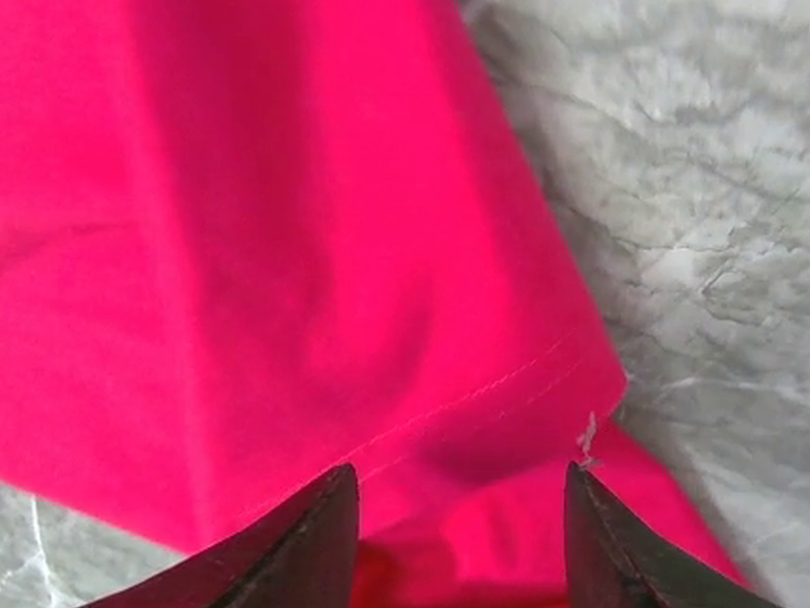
Compute the lateral displacement of the cloth @ (211, 233) from the center of the fingertips. Answer in inches.
left 2.5

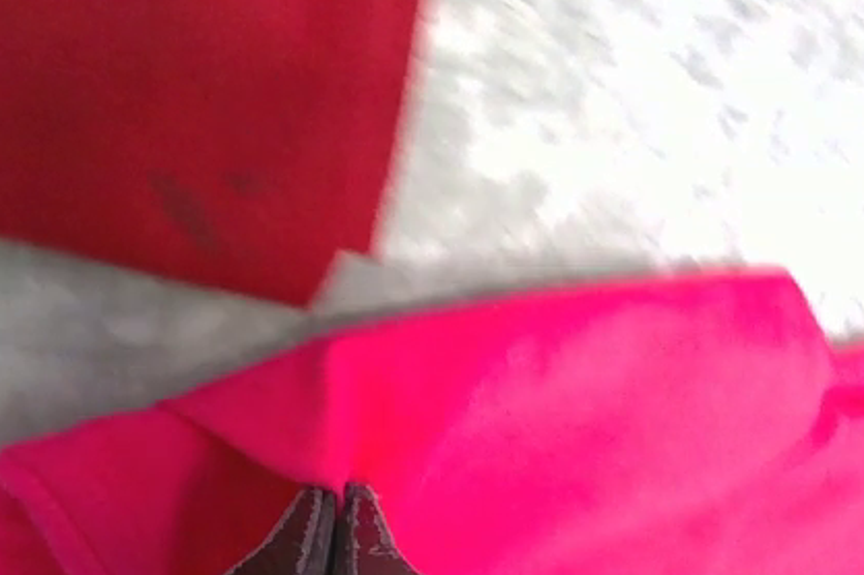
Compute the lateral displacement of the cloth @ (145, 87) from the center of the fingertips. Answer in inches.
left 1.4

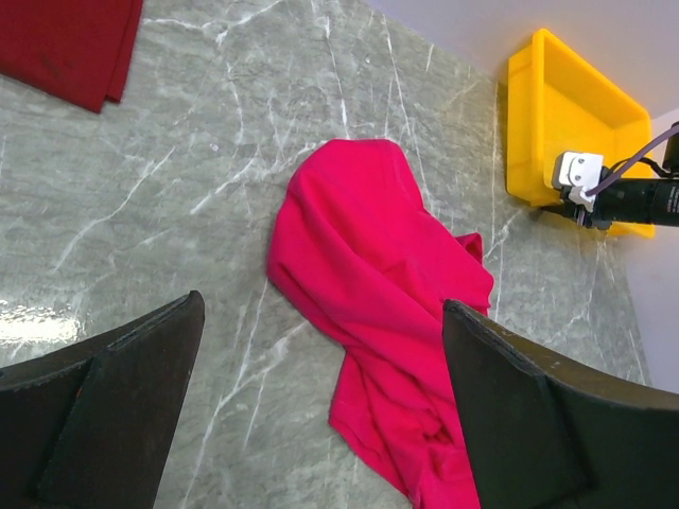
Compute the lateral displacement of the cloth @ (362, 259) from the center of the fingertips. Answer in inches.
right 0.9

